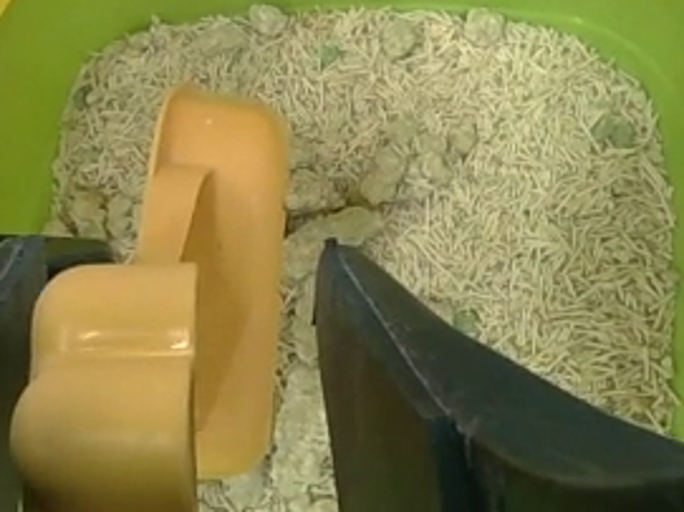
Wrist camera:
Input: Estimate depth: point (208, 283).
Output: 0.215m
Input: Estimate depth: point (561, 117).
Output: 0.380m
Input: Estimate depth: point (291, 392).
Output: 0.372m
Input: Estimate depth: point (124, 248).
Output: 0.382m
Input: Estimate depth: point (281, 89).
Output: 0.387m
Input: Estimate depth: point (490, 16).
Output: 0.383m
